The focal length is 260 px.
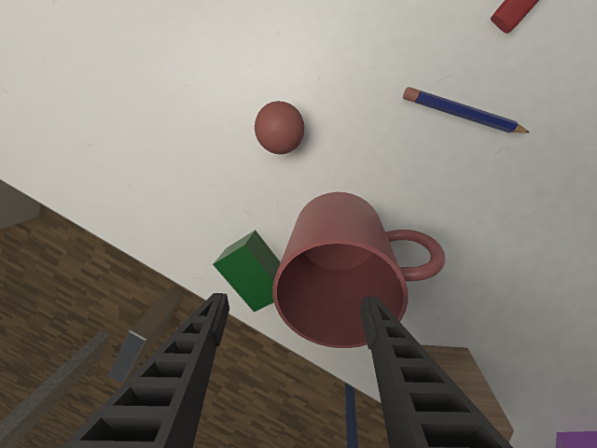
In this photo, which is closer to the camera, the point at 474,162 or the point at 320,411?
the point at 474,162

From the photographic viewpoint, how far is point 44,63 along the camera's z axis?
9.72 inches

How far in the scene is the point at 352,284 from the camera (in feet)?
0.843

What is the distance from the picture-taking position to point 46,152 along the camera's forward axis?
0.932ft

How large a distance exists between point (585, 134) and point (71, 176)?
49.9 cm

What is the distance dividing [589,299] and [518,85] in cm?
23.3

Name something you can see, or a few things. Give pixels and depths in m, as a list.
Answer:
- block (250, 270): 0.264 m
- pencil (463, 111): 0.208 m
- mug (342, 271): 0.283 m
- ball (279, 127): 0.200 m

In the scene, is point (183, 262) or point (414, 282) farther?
point (183, 262)

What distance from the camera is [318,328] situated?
206 millimetres

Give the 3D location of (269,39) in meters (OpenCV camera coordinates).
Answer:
(-0.024, -0.154, 0.214)

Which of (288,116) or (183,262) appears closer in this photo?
(288,116)

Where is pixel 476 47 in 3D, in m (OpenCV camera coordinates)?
(0.137, -0.136, 0.198)

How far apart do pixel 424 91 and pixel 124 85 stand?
0.273 m

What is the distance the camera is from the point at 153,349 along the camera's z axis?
71.55 inches

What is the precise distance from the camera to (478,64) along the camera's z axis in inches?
7.94

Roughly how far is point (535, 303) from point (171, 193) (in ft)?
1.348

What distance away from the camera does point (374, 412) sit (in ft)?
5.760

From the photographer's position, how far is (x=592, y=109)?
0.203 meters
